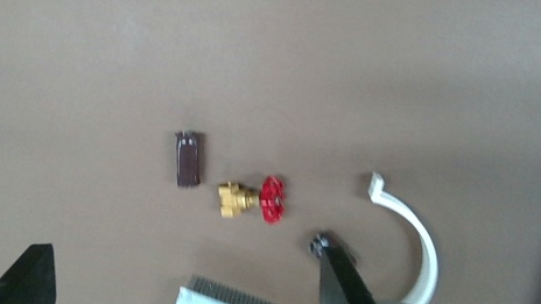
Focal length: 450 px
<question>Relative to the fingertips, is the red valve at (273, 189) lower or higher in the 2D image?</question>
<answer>Higher.</answer>
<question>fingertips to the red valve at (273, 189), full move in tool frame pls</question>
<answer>Right 7.2 centimeters, down 6.3 centimeters and forward 32.2 centimeters.</answer>
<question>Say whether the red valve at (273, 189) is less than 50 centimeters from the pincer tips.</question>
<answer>Yes.</answer>
